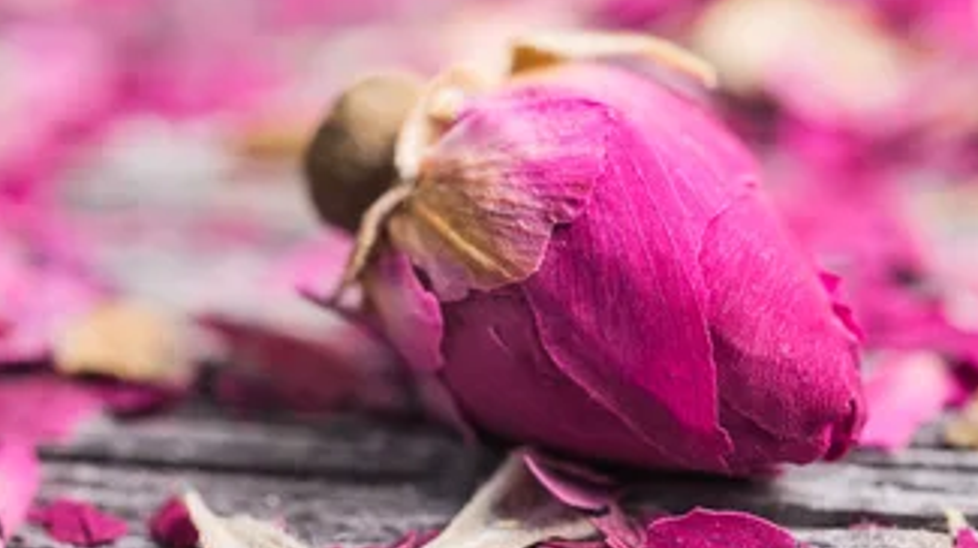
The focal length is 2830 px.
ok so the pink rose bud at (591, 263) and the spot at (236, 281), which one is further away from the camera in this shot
the spot at (236, 281)
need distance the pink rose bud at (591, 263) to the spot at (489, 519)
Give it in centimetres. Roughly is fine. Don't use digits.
one centimetre
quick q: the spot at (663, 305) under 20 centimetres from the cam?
yep
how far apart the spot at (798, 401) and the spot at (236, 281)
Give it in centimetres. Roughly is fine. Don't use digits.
four centimetres
